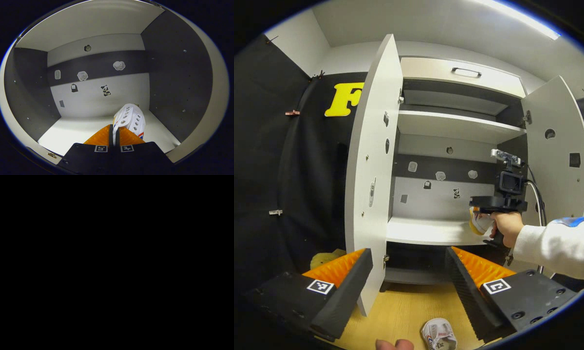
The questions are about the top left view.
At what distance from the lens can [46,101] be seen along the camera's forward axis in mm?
255

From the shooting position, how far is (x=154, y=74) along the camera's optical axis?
0.944 ft

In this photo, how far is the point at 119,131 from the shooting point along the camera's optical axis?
0.11 meters

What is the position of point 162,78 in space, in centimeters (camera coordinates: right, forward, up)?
(15.8, 23.8, 3.8)

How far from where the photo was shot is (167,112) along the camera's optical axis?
0.698 ft

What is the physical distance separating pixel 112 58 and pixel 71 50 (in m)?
0.21

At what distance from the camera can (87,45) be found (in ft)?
0.95

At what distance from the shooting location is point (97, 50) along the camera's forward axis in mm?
300

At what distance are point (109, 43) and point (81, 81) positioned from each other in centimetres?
22.7

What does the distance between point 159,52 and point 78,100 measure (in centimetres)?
40.6

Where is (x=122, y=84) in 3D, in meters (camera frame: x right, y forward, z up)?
(0.023, 0.339, 0.014)

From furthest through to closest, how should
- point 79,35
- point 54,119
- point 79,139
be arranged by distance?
point 54,119, point 79,35, point 79,139

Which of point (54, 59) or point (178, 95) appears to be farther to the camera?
point (54, 59)

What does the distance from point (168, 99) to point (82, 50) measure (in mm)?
404

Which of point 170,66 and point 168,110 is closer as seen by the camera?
point 170,66

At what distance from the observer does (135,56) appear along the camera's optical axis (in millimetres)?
320

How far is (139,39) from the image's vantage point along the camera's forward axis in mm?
302

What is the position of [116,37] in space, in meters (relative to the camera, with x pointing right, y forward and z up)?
(0.002, 0.295, 0.263)

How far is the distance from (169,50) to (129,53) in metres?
0.19

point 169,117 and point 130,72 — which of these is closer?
point 169,117

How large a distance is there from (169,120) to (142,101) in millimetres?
183

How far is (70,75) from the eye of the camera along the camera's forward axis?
1.009ft

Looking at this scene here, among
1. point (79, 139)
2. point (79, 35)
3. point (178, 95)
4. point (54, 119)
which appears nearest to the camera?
point (178, 95)
